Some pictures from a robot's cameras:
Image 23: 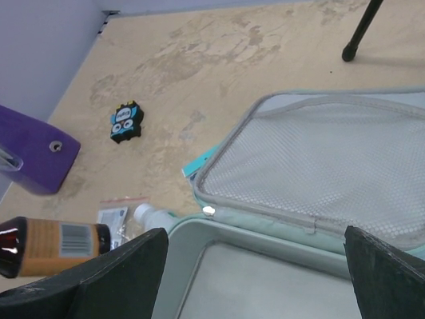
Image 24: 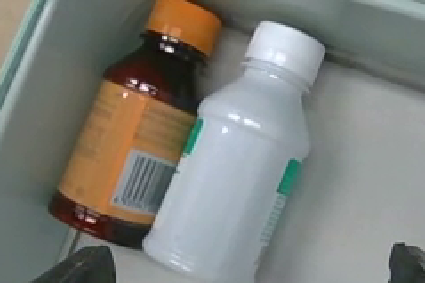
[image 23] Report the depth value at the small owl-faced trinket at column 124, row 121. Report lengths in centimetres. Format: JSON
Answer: {"estimate_cm": 52.2}
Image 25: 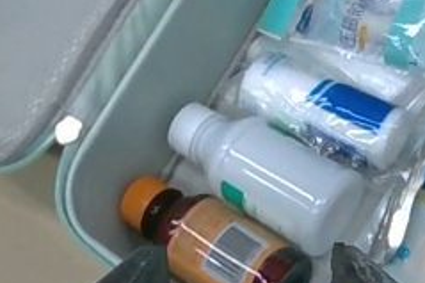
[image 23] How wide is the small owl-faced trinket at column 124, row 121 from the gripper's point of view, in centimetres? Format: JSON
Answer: {"estimate_cm": 5.4}
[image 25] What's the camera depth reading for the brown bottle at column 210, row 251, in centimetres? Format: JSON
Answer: {"estimate_cm": 32.5}
